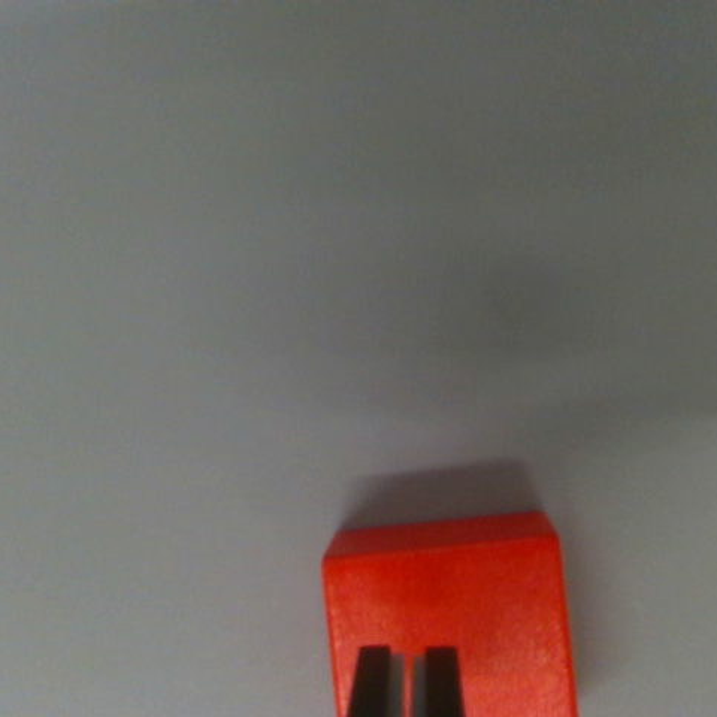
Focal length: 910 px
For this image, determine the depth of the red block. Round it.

Roughly 17 cm

